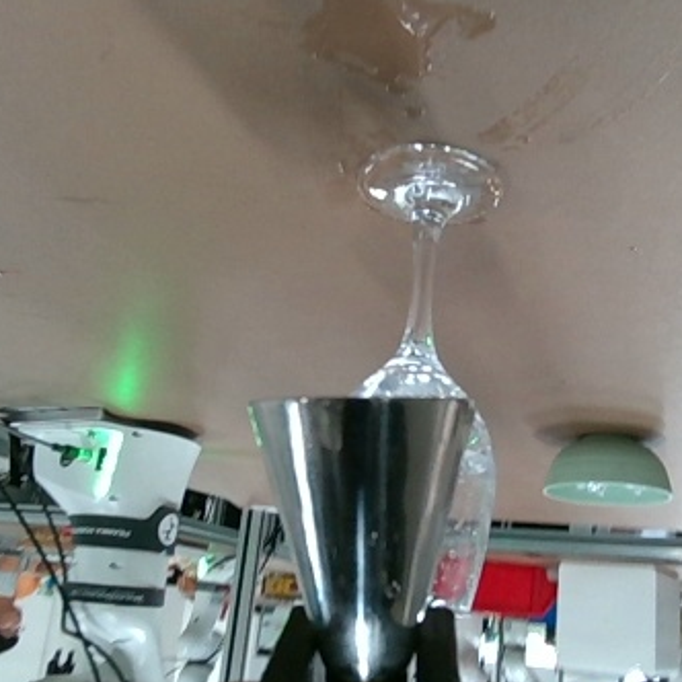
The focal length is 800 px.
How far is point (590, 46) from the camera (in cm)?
28.1
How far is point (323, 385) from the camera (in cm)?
73.3
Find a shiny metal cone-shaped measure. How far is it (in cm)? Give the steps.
Pixel: (360, 467)
Edges: (362, 399), (362, 680)
Apparent span = 680 - 399 = 281 px
Real span ≈ 4.8 cm
Distance from the camera = focal length · real span / apparent span = 800 · 4.8 / 281 = 13.7 cm
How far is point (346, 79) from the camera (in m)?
0.309
